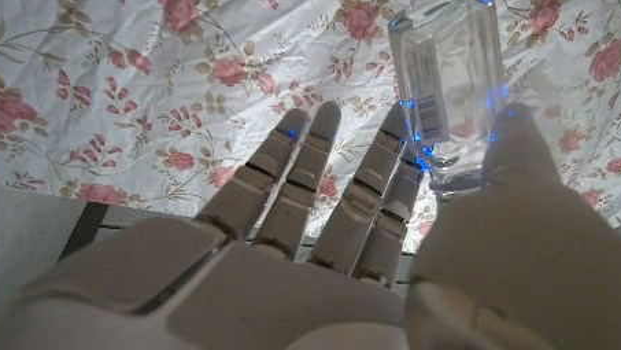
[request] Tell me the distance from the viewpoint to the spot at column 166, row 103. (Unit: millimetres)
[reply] 612
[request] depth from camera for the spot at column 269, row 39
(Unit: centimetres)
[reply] 54.0
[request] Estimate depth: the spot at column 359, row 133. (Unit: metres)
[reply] 0.664
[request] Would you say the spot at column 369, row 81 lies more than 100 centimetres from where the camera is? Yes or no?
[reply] no
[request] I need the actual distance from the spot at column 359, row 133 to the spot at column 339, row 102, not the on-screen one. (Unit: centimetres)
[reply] 9.2
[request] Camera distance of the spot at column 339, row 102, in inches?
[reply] 23.8
